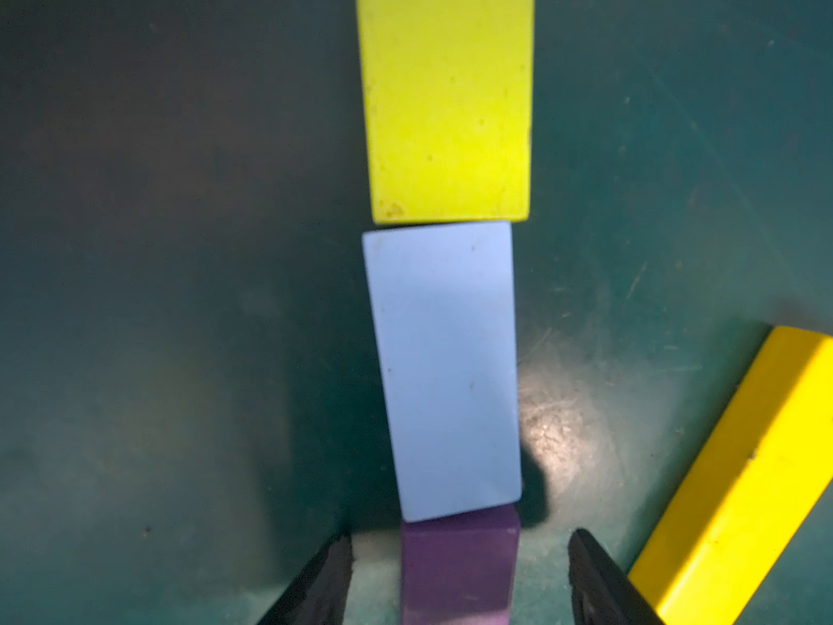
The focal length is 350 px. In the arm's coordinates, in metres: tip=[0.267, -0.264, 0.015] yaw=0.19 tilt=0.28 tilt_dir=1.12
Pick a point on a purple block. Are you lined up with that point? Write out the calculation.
Purple block: at (459, 569)
Going straight down, the gripper lands at: (459, 531)
Error right in the image: about -0.002 m
Error up in the image: about 0.001 m
Image right, in the arm's axes = (cos(yaw), sin(yaw)) = (cos(0.19), sin(0.19)) = (0.982, 0.189)
Image up, in the arm's axes = (-sin(yaw), cos(yaw)) = (-0.189, 0.982)
Move = error right * image right + error up * image up = -0.002 * (0.982, 0.189) + 0.001 * (-0.189, 0.982) = (-0.002, 0.001) m
Goal = tip + move = (0.267, -0.264) + (-0.002, 0.001) = (0.265, -0.263) m
Length of the move = sqrt((-0.002)^2 + 0.001^2) = 0.002 m
Lined up (within 0.02 m)? 0.002 < 0.02, so yes
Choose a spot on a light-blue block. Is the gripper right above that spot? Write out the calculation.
Light-blue block: at (446, 367)
Going straight down, the gripper lands at: (459, 531)
Error right in the image: about -0.004 m
Error up in the image: about 0.048 m
Image right, in the arm's axes = (cos(yaw), sin(yaw)) = (cos(0.19), sin(0.19)) = (0.982, 0.189)
Image up, in the arm's axes = (-sin(yaw), cos(yaw)) = (-0.189, 0.982)
Move = error right * image right + error up * image up = -0.004 * (0.982, 0.189) + 0.048 * (-0.189, 0.982) = (-0.013, 0.046) m
Goal = tip + move = (0.267, -0.264) + (-0.013, 0.046) = (0.254, -0.218) m
Length of the move = sqrt((-0.013)^2 + 0.046^2) = 0.048 m
Lined up (within 0.02 m)? 0.048 >= 0.02, so no
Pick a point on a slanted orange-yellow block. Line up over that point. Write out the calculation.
Slanted orange-yellow block: at (759, 475)
Going straight down, the gripper lands at: (459, 531)
Error right in the image: about 0.082 m
Error up in the image: about 0.014 m
Image right, in the arm's axes = (cos(yaw), sin(yaw)) = (cos(0.19), sin(0.19)) = (0.982, 0.189)
Image up, in the arm's axes = (-sin(yaw), cos(yaw)) = (-0.189, 0.982)
Move = error right * image right + error up * image up = 0.082 * (0.982, 0.189) + 0.014 * (-0.189, 0.982) = (0.078, 0.029) m
Goal = tip + move = (0.267, -0.264) + (0.078, 0.029) = (0.345, -0.235) m
Length of the move = sqrt(0.078^2 + 0.029^2) = 0.083 m
Already lined up (within 0.02 m)? 0.083 >= 0.02, so no
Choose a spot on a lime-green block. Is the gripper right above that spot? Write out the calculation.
Lime-green block: at (447, 109)
Going straight down, the gripper lands at: (459, 531)
Error right in the image: about -0.004 m
Error up in the image: about 0.092 m
Image right, in the arm's axes = (cos(yaw), sin(yaw)) = (cos(0.19), sin(0.19)) = (0.982, 0.189)
Image up, in the arm's axes = (-sin(yaw), cos(yaw)) = (-0.189, 0.982)
Move = error right * image right + error up * image up = -0.004 * (0.982, 0.189) + 0.092 * (-0.189, 0.982) = (-0.021, 0.090) m
Goal = tip + move = (0.267, -0.264) + (-0.021, 0.090) = (0.246, -0.174) m
Length of the move = sqrt((-0.021)^2 + 0.090^2) = 0.092 m
Lined up (within 0.02 m)? 0.092 >= 0.02, so no
